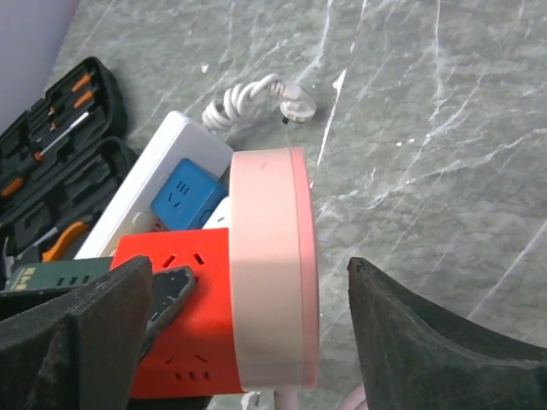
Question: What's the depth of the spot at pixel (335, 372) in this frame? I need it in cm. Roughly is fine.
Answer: 33 cm

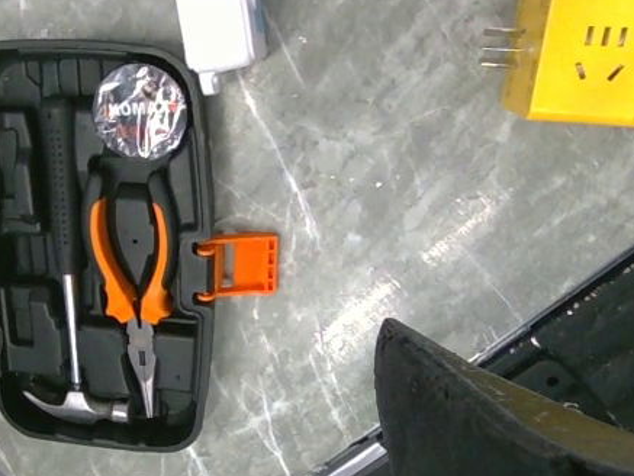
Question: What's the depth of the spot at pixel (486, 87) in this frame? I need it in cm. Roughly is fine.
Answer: 35 cm

